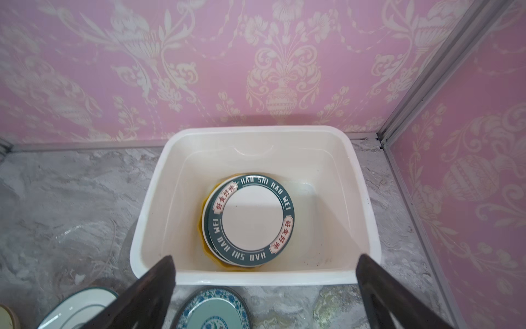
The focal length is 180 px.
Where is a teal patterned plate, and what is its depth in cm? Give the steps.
Pixel: (214, 309)
Edge pixels: (181, 308), (246, 308)
Span in the image = 246 - 181 = 65 px
Real span ≈ 12.3 cm
Depth = focal length * real span / span in the image = 180 * 12.3 / 65 = 34.1 cm
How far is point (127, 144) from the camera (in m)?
0.569
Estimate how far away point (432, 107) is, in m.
0.426
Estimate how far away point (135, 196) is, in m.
0.474
